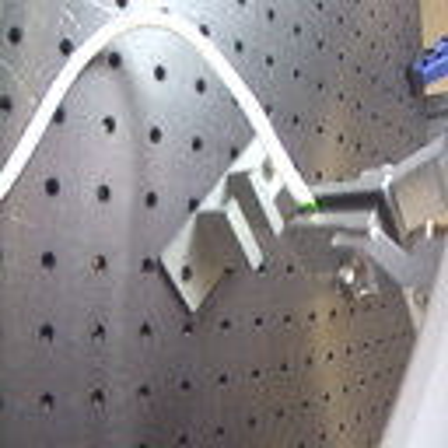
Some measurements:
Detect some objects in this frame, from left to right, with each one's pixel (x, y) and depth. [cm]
1. gray metal bracket: [218, 236]; 18.8 cm
2. blue plastic part: [432, 68]; 32.5 cm

